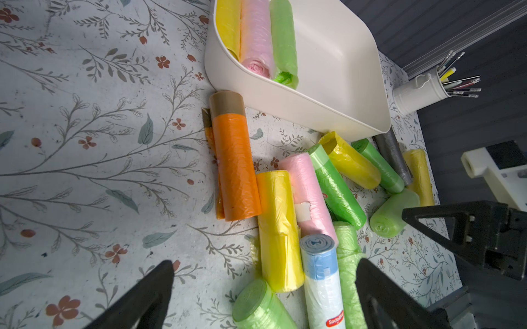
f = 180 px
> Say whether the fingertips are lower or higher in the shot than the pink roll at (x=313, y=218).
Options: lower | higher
lower
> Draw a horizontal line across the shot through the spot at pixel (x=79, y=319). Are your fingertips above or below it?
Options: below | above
above
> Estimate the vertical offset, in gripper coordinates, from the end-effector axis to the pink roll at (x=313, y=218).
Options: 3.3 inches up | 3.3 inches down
3.3 inches down
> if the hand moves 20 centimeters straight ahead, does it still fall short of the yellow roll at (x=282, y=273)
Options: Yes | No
No
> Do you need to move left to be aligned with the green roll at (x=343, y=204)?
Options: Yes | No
No
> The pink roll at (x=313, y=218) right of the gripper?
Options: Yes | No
Yes
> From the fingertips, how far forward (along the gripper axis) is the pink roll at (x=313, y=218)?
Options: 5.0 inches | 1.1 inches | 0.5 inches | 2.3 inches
5.0 inches
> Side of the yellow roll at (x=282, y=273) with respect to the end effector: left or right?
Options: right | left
right
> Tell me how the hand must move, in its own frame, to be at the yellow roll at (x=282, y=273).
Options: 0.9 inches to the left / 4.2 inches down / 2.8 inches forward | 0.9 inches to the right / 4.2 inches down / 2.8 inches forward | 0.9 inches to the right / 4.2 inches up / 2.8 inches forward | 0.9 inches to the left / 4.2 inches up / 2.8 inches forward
0.9 inches to the right / 4.2 inches down / 2.8 inches forward
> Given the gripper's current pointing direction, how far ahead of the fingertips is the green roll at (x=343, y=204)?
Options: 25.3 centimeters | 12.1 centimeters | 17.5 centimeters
17.5 centimeters
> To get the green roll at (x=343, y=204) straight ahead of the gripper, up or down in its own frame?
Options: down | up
down
